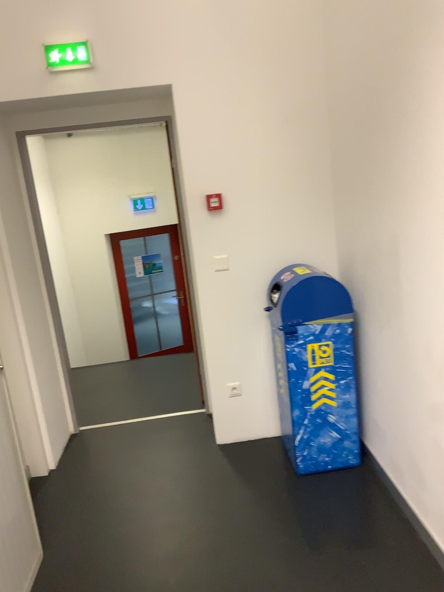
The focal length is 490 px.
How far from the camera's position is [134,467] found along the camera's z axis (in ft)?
9.48

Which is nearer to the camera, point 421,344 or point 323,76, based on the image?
point 421,344

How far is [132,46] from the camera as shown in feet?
8.32

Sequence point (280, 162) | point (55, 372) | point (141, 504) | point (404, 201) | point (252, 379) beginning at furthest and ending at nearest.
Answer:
point (55, 372), point (252, 379), point (280, 162), point (141, 504), point (404, 201)

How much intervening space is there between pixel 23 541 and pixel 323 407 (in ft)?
5.02

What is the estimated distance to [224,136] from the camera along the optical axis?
2678mm

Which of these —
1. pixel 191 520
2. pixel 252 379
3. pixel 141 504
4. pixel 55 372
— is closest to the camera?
pixel 191 520

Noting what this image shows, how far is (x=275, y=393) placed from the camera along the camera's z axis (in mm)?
3035

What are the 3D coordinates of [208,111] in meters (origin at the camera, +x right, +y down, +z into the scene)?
(-0.07, -0.96, 2.64)

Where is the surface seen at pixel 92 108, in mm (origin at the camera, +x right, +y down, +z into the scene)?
(-753, -1060, 2881)

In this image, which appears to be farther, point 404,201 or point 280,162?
point 280,162

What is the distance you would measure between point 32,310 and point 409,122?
2231 mm

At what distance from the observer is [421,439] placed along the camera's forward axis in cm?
203

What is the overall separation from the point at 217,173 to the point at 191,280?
619 mm

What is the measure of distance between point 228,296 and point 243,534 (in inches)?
48.9

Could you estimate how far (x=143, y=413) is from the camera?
3562 millimetres

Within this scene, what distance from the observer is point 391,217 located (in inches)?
81.9

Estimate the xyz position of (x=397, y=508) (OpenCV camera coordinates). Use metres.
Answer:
(0.83, 1.03, 2.31)

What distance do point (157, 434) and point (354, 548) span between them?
59.5 inches

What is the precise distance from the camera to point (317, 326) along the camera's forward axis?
8.09ft

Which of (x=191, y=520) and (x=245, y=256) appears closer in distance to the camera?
(x=191, y=520)

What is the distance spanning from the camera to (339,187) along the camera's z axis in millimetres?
2701

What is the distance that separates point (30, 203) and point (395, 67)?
86.0 inches
